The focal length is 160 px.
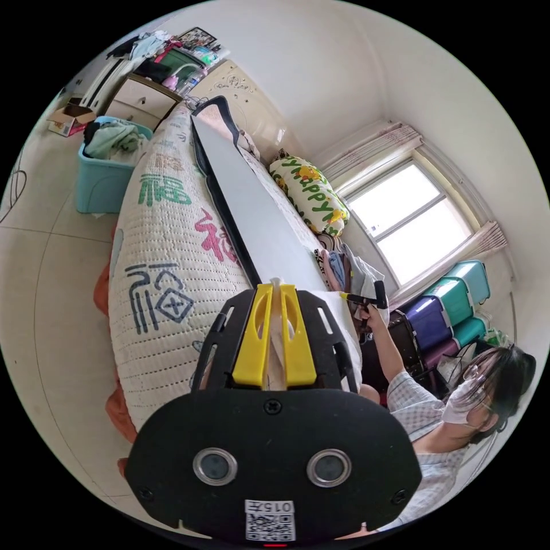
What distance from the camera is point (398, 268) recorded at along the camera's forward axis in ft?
5.918

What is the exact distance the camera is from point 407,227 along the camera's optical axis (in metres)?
1.737

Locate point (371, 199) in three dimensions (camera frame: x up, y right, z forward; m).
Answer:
(1.236, 1.418, 2.004)

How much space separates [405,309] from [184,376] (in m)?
1.909

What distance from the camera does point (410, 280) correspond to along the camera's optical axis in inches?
65.19

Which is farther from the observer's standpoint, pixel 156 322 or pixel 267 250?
pixel 267 250

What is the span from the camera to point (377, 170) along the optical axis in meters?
1.781

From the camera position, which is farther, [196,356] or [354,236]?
[354,236]

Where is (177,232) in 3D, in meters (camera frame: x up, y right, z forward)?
(0.068, -0.139, 0.192)

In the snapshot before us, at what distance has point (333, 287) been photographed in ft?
2.574

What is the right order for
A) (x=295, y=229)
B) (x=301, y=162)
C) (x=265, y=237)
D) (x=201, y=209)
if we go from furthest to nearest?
(x=301, y=162) > (x=295, y=229) > (x=265, y=237) > (x=201, y=209)

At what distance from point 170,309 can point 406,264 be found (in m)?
2.456

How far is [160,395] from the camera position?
0.314ft

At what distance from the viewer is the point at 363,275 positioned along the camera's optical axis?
2.535 feet

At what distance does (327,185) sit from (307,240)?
43.94 inches

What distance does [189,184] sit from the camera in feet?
0.914

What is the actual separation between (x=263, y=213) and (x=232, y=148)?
2.632 feet

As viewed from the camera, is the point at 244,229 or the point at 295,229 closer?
the point at 244,229

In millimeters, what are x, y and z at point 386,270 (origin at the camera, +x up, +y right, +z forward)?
(139, 1347, 1725)

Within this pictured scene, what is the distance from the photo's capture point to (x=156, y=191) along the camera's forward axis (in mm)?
197

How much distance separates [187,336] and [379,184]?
114.30 inches

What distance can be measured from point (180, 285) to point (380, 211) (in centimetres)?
261.1

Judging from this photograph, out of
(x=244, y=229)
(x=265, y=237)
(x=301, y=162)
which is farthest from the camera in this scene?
(x=301, y=162)
